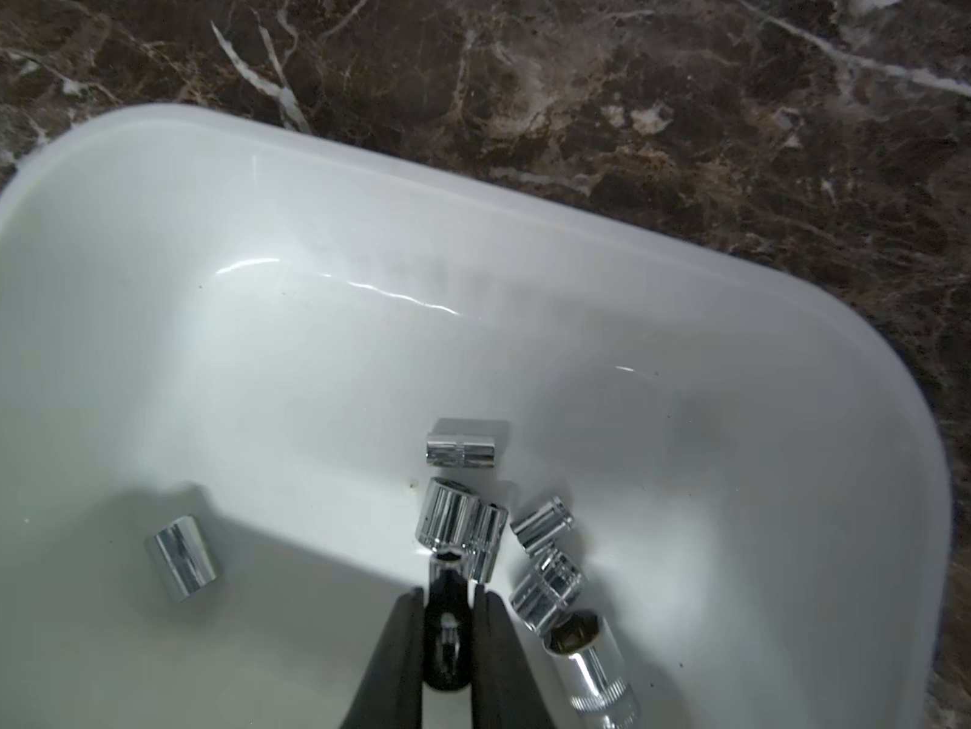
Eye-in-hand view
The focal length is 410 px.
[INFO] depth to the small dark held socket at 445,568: 10 cm
